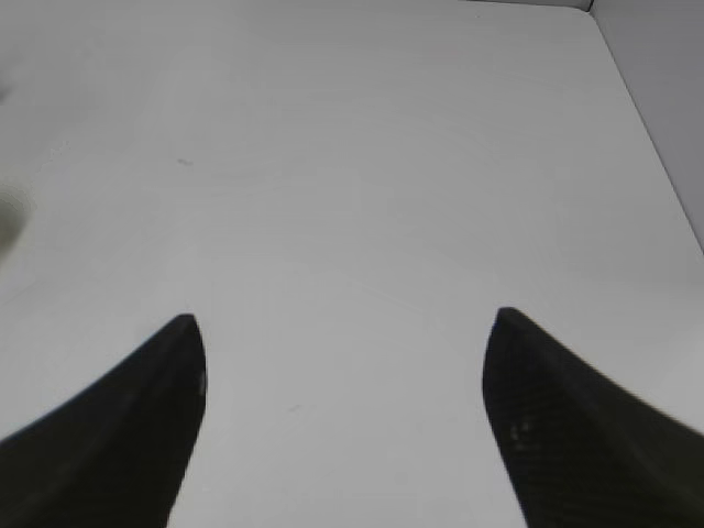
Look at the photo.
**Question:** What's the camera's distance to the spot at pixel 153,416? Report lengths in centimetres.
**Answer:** Around 8.9 centimetres.

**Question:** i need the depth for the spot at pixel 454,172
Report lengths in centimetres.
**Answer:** Around 44.8 centimetres.

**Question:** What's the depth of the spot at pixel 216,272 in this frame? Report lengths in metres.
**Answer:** Around 0.375 metres.

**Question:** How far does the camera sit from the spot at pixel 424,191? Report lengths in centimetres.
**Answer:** Around 43.2 centimetres.

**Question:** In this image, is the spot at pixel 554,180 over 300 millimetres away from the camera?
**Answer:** Yes.

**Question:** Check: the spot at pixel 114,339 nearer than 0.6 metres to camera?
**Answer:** Yes.

